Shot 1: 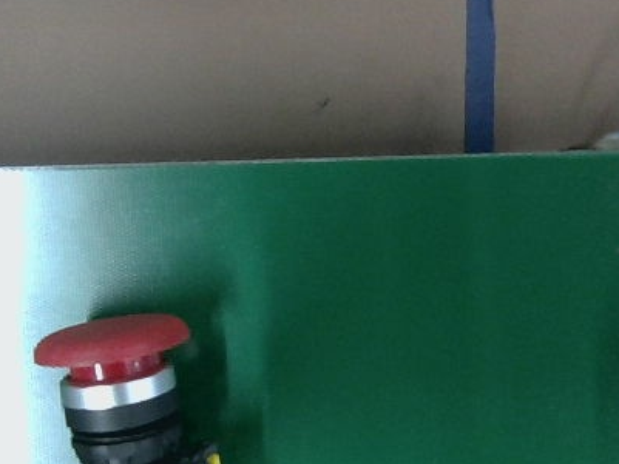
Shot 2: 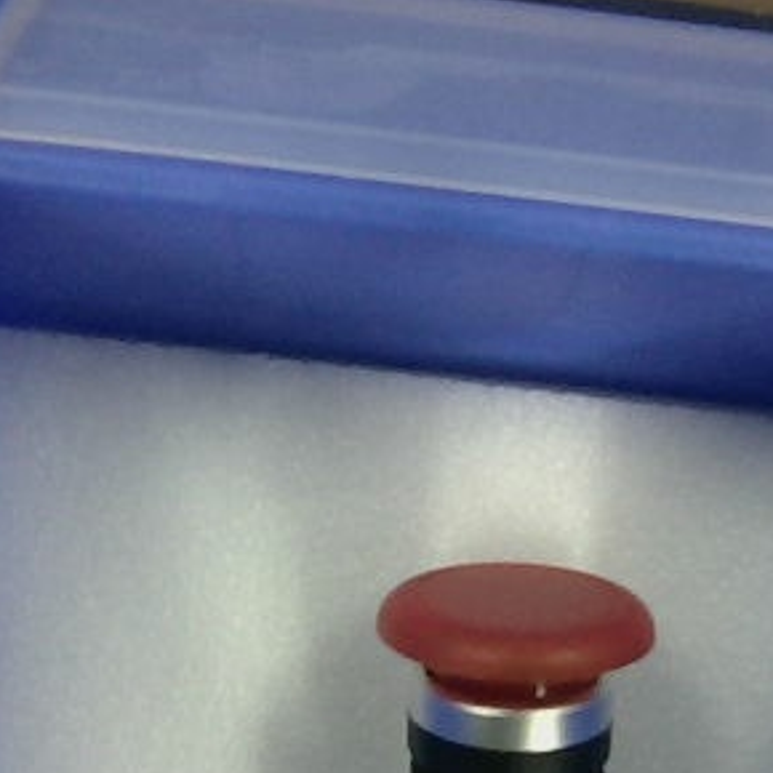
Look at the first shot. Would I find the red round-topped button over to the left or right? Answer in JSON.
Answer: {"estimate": "left"}
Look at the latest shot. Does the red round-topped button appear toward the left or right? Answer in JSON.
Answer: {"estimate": "right"}
